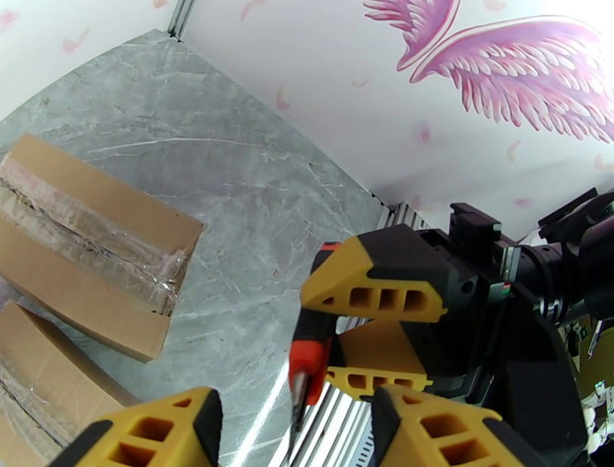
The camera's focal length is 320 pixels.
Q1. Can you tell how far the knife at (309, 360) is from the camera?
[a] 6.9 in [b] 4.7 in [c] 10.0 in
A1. b

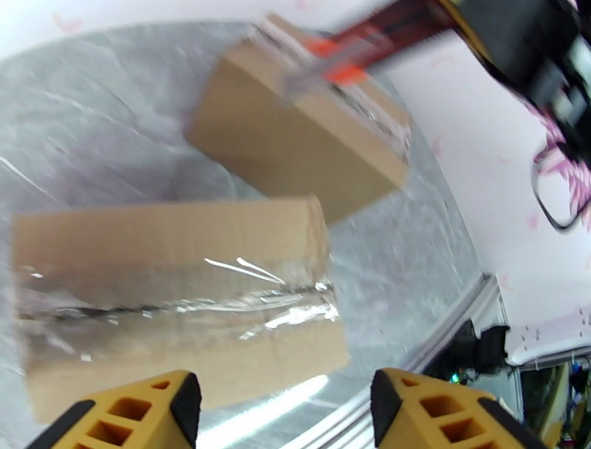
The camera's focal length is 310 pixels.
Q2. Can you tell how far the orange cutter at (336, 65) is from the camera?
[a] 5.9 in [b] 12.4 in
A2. a

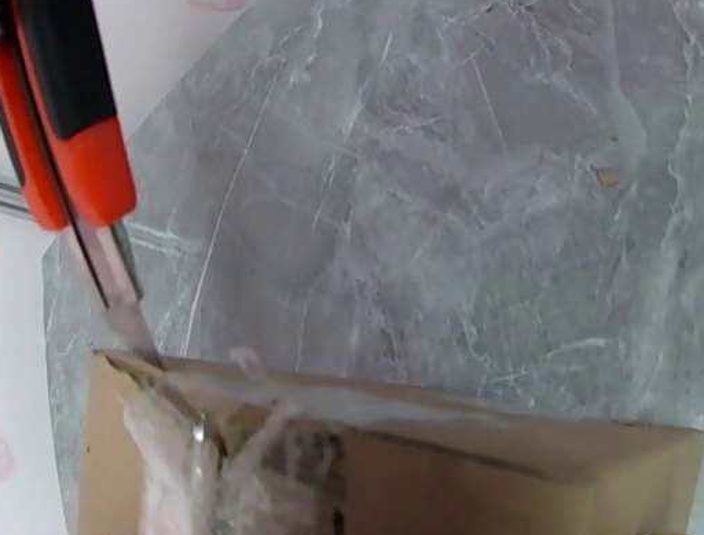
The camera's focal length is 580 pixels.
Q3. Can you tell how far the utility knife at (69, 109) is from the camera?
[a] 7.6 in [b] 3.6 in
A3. b

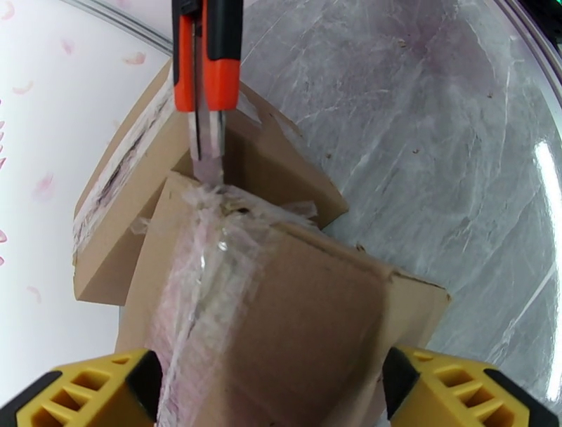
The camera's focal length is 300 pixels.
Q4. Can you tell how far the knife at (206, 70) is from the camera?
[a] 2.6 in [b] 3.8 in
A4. b

